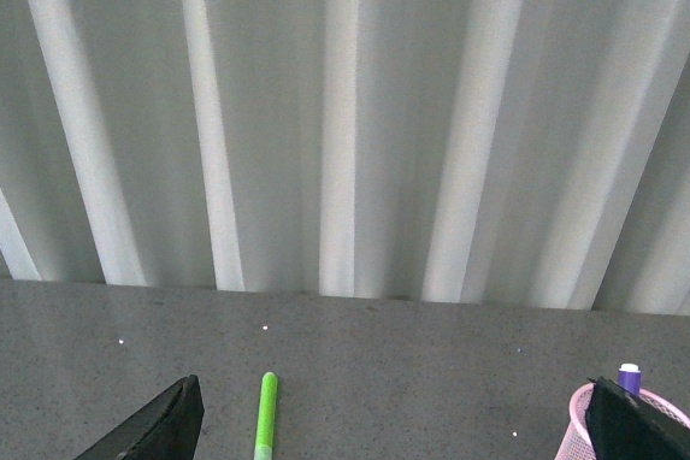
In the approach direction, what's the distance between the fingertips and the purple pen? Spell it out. two hundred eleven millimetres
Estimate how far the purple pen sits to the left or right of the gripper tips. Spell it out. two hundred nine millimetres right
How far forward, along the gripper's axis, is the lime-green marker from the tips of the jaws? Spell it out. two hundred sixty-four millimetres
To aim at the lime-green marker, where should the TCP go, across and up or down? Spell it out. eighty-four millimetres left / two hundred fifty-nine millimetres down
